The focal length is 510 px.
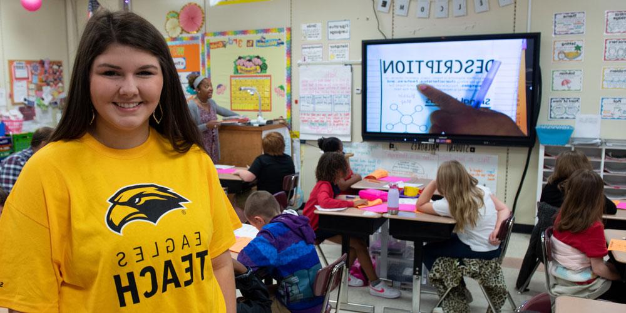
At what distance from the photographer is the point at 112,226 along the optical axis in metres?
0.94

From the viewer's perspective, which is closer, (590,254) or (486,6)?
(590,254)

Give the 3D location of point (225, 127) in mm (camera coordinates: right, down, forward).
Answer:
(-956, -317, 5496)

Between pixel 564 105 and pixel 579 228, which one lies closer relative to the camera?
pixel 579 228

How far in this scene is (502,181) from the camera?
5.46 m

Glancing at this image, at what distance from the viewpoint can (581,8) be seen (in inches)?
196

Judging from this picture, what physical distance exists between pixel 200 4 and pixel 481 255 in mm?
4883

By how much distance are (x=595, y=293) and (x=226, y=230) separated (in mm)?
2574

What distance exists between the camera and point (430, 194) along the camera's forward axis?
3.45 metres

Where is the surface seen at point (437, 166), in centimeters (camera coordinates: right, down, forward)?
(140, 11, 567)

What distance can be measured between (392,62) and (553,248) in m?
3.10

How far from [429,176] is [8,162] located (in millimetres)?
4110

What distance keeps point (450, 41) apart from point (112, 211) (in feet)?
16.3

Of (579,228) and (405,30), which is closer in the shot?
(579,228)

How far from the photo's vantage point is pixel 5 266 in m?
0.89

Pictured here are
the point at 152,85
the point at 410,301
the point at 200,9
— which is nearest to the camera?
the point at 152,85

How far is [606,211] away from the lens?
3484 mm

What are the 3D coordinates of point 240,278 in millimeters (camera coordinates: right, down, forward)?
(-318, 533, 2201)

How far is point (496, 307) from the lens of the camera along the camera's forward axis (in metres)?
3.29

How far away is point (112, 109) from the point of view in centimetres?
96

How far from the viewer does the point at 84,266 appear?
0.91m

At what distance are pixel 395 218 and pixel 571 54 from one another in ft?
9.88

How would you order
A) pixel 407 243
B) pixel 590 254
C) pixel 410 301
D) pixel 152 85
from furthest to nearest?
pixel 407 243 → pixel 410 301 → pixel 590 254 → pixel 152 85
